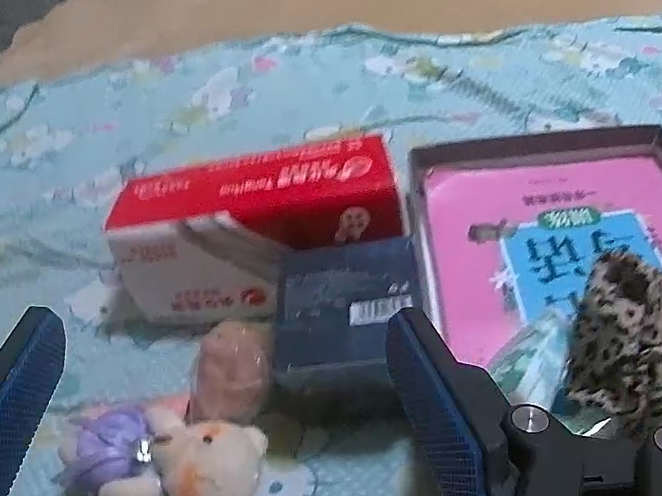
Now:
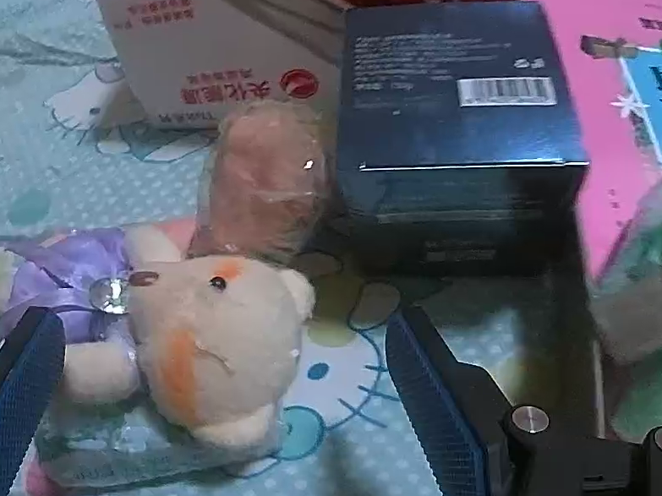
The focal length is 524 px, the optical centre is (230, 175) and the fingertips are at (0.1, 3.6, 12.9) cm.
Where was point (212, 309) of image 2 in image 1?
[205, 453]
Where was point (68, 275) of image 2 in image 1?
[112, 438]
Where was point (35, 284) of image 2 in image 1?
[91, 444]
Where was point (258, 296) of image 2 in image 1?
[232, 444]
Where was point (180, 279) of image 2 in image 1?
[185, 438]
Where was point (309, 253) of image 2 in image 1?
[264, 414]
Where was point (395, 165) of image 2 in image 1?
[309, 365]
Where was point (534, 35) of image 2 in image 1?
[405, 264]
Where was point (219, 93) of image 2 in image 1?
[197, 304]
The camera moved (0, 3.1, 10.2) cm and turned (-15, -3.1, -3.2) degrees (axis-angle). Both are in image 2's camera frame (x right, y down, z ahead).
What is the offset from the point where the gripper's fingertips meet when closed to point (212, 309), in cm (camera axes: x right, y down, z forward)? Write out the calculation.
Match in image 1: (205, 453)
Lens distortion: too large to triangulate
Depth by eye ≈ 13.2 cm
Right of the camera = (x − centre x) × depth / focal length = (212 − 230) × 13.2 / 524 = -0.5 cm
Down from the camera = (y − centre y) × depth / focal length = (309 − 175) × 13.2 / 524 = 3.4 cm
From the fingertips = (right, down, depth) − fingertips = (-0.5, 3.4, 13.2) − (0.1, 3.6, 12.9) = (-0.6, -0.2, 0.3) cm
Between the fingers? yes
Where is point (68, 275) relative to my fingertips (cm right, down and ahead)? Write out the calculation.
Match in image 1: (112, 438)
Lens distortion: too large to triangulate
Depth by eye ≈ 15.2 cm
Right of the camera ≈ -4.9 cm
Down from the camera ≈ 3.0 cm
From the fingertips = (right, down, depth) − fingertips = (-4.9, 3.0, 15.2) − (0.1, 3.6, 12.9) = (-5.0, -0.6, 2.3) cm
Between the fingers? no
